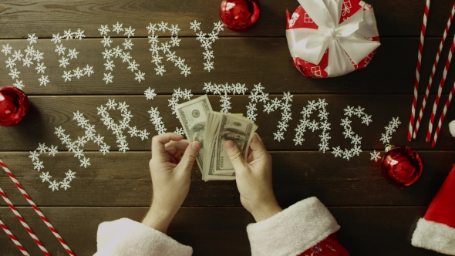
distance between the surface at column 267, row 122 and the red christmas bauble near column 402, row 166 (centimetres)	28.0
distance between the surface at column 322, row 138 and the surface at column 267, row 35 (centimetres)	24.3
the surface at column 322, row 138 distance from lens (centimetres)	101.8
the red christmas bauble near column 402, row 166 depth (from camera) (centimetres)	95.5
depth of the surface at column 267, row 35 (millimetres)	1013
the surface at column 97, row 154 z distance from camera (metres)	1.031
